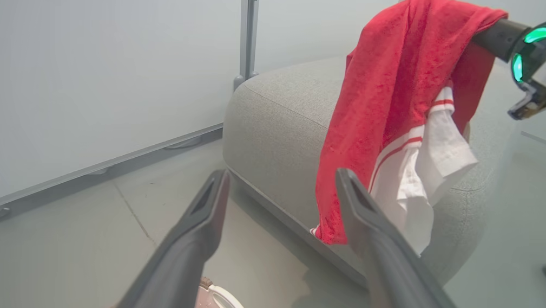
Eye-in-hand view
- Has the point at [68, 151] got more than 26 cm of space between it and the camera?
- yes
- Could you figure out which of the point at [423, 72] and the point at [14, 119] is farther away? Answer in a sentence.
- The point at [14, 119] is farther.
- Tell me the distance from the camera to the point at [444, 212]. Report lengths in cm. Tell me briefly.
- Depth: 35.9 cm.
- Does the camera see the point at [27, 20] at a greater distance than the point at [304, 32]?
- no
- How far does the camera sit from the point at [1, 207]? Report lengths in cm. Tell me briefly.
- 63.4 cm, roughly.
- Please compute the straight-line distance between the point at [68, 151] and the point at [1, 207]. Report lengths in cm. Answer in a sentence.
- I get 20.6 cm.
